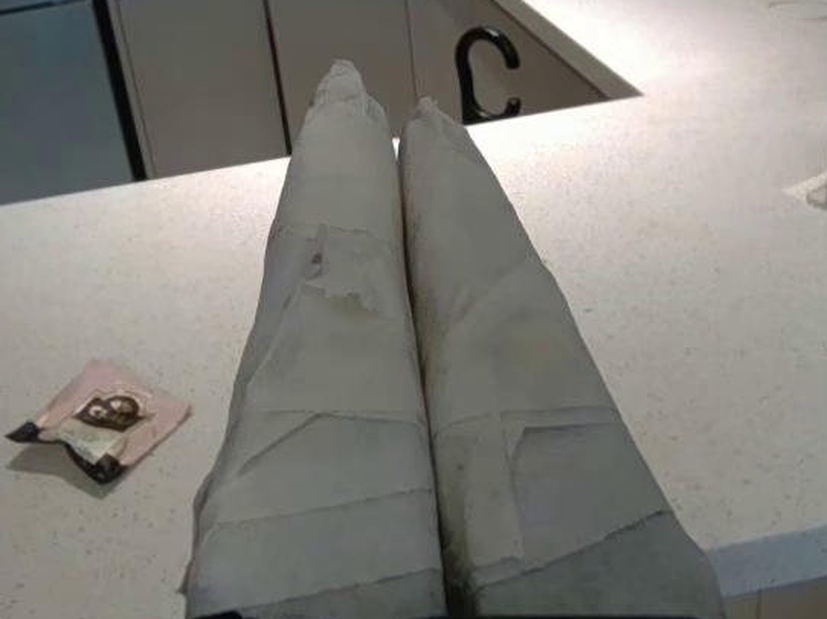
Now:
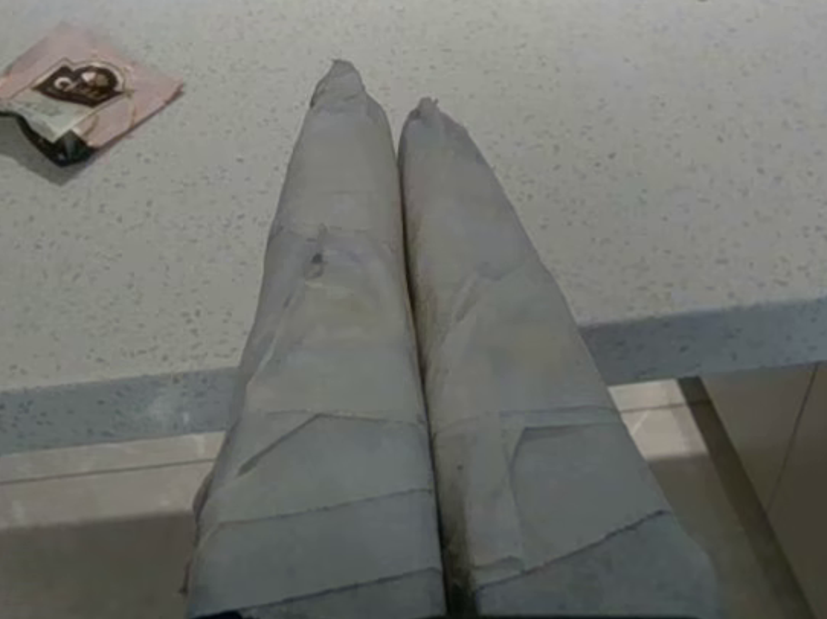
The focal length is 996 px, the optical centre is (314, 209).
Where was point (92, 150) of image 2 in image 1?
[124, 468]
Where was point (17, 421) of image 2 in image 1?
out of view
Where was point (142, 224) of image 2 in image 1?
[168, 529]
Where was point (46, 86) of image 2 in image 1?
[83, 414]
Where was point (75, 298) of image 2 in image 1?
[121, 594]
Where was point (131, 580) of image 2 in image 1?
out of view
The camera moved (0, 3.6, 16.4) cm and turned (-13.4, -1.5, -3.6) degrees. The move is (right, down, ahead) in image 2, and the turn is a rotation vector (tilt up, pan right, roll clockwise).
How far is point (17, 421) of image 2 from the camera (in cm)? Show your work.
In image 1: out of view, so can't triangulate
Depth ≈ 39.0 cm
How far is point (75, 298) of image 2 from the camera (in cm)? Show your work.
In image 1: (121, 594)
Lens distortion: small
Corrected for the turn = (121, 594) rotated by (13.4, 1.5, 3.6) degrees = (143, 332)
Parallax in x = 143 - 75 = 68 px
Pixels from centre = 143 - 314 = -171 px
Depth = (focal length × move right - pixels from centre × move ahead) / parallax = (996 × 0 - (-171) × 16.4) / 68 = (0 - (-2804.4)) / 68 = 2804.4 / 68 = 41.2 cm
